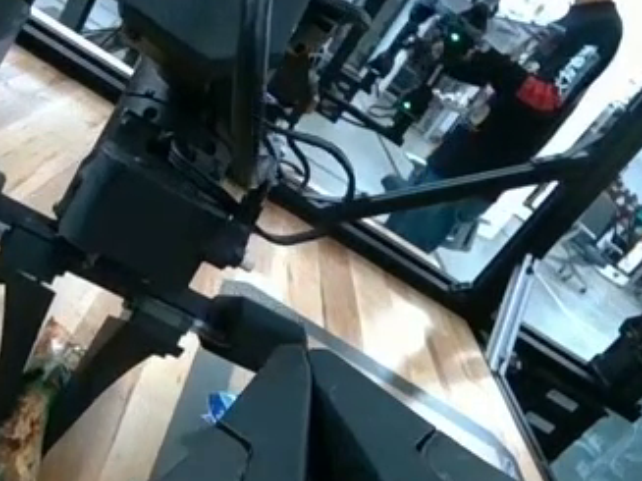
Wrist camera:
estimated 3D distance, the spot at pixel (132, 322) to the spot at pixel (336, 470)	191 mm
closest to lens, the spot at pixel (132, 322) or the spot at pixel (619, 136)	the spot at pixel (132, 322)
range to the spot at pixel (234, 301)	281 mm
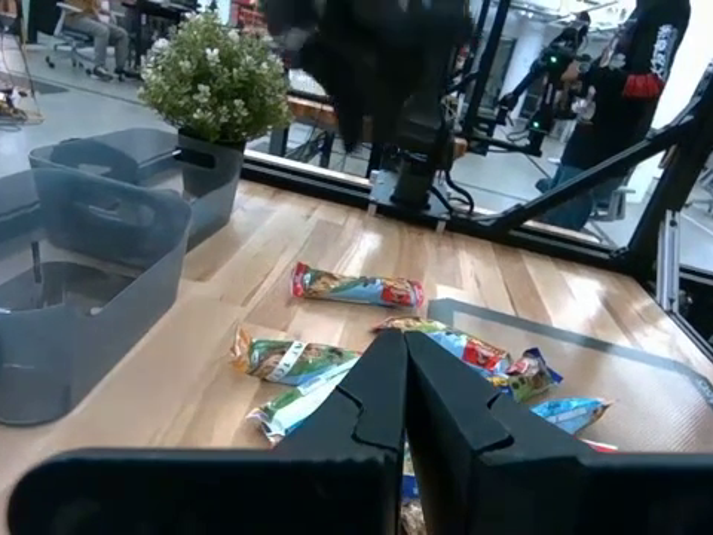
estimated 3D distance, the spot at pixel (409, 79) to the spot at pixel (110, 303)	266 mm
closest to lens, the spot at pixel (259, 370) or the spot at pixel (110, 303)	the spot at pixel (110, 303)
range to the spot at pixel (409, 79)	373 mm
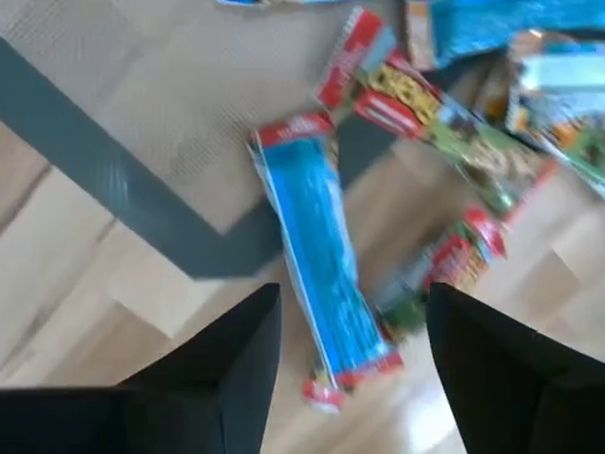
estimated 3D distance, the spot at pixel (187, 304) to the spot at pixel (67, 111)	99 mm
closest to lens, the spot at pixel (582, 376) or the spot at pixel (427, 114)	the spot at pixel (582, 376)
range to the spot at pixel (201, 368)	63 mm
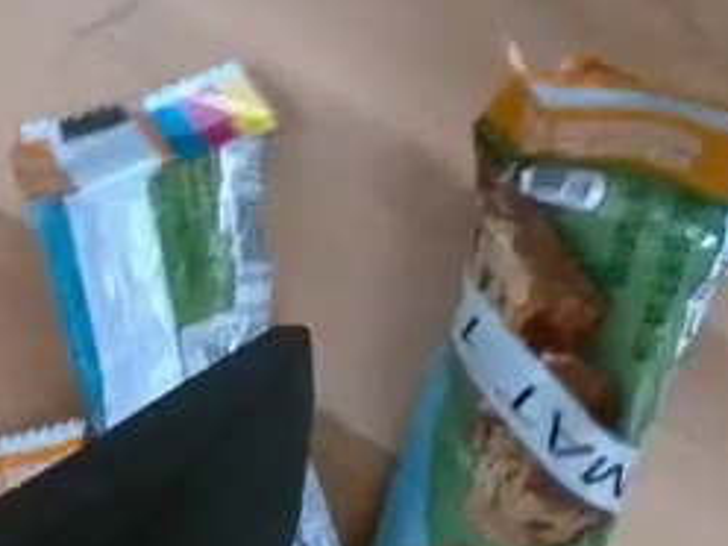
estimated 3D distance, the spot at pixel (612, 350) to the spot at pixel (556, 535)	26 mm
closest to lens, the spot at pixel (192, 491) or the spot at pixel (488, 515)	the spot at pixel (192, 491)
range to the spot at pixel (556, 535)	126 mm
